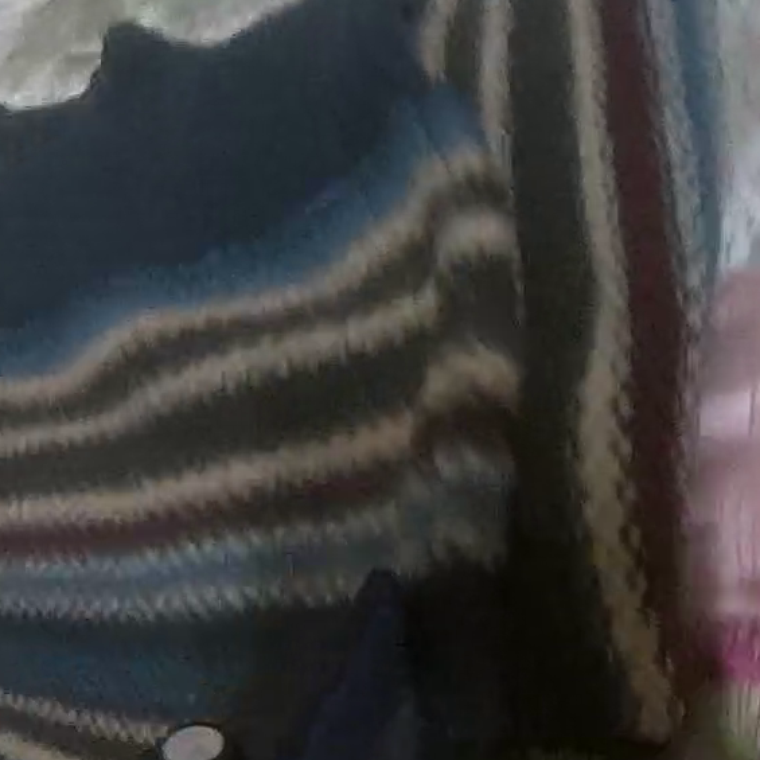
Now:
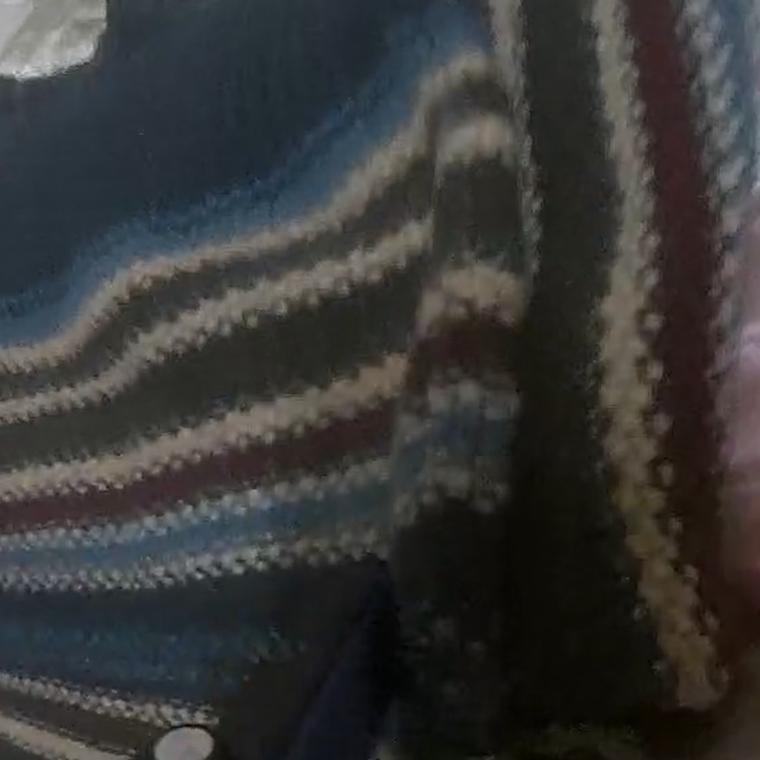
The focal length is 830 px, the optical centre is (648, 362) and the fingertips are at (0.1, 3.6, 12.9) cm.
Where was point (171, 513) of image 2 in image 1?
[173, 549]
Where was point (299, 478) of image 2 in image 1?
[297, 524]
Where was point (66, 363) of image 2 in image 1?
[66, 401]
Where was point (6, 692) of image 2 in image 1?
[1, 710]
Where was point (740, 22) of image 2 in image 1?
[708, 127]
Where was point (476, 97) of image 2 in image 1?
[478, 193]
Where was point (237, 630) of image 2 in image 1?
[236, 658]
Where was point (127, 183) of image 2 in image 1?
[127, 230]
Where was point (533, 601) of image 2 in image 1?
[517, 644]
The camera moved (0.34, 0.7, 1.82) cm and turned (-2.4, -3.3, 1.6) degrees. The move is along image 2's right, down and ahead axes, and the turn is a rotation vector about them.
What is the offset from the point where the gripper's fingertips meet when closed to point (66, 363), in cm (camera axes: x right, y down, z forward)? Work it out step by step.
In image 1: (66, 401)
Lens distortion: significant, but it mostly cancels in the depth
With the camera's turn undone = (66, 401) rotated by (2.4, 3.3, -1.6) degrees = (136, 380)
Shift in x = 136 - 66 = 70 px
Pixels from centre = 136 - 648 = -512 px
Depth = (focal length · move right - pixels from centre · move ahead) / shift = (830 · 0.34 - (-512) · 1.82) / 70 = (282.2 - (-931.84)) / 70 = 1214.04 / 70 = 17.3 cm
Right of the camera ≈ -14.8 cm
Down from the camera ≈ 0.0 cm
Offset = (right, down, depth) - fingertips = (-14.8, 0.0, 17.3) - (0.1, 3.6, 12.9) = (-14.9, -3.6, 4.4) cm
Between the fingers? no
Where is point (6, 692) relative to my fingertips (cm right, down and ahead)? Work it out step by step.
In image 1: (1, 710)
Lens distortion: too large to triangulate
Depth ≈ 18.4 cm
Right of the camera ≈ -19.9 cm
Down from the camera ≈ 10.2 cm
Offset = (right, down, depth) - fingertips = (-19.9, 10.2, 18.4) - (0.1, 3.6, 12.9) = (-20.0, 6.6, 5.5) cm
Between the fingers? no
